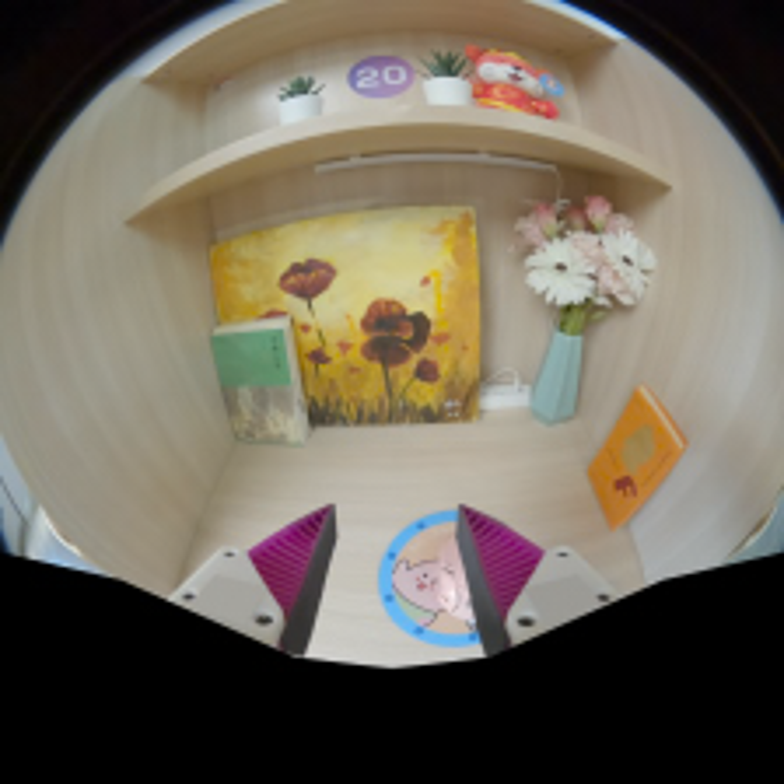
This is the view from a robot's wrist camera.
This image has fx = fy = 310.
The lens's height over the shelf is 17 inches.
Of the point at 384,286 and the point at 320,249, the point at 320,249 is higher.
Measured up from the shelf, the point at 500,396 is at 1 inch.
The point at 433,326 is 8 inches above the shelf.
